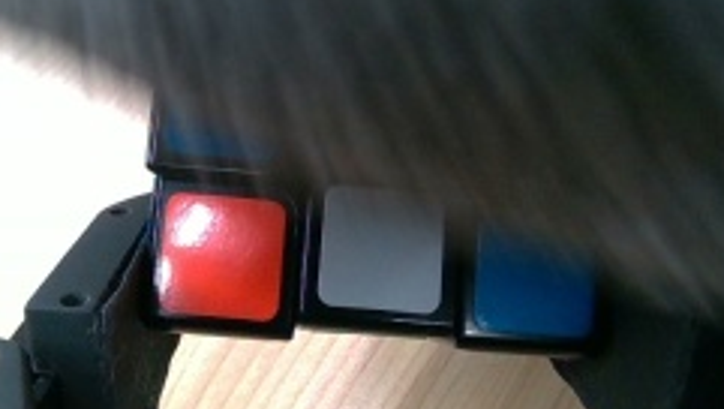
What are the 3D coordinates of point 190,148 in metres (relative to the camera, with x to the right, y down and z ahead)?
(-0.022, -0.007, 0.082)

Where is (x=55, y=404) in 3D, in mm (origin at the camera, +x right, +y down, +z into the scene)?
(-35, 23, 70)

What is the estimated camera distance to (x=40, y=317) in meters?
0.069

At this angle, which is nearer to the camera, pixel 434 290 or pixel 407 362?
pixel 434 290

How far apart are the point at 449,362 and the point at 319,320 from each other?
103 millimetres

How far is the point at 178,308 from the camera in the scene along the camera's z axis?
0.082m

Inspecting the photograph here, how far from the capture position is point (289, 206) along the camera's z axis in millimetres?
84

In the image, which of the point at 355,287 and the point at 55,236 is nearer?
the point at 355,287

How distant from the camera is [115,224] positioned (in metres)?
0.090

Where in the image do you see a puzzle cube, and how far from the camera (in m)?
[380,263], 0.084 m

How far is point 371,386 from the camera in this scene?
0.181 m

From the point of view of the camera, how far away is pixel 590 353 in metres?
0.090

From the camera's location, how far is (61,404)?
0.071m

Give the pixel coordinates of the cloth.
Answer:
[500, 16]

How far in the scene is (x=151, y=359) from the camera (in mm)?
88

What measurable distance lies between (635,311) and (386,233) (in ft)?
0.106

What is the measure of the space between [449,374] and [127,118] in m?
0.198

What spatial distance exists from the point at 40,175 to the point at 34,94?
0.240ft

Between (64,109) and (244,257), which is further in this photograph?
(64,109)
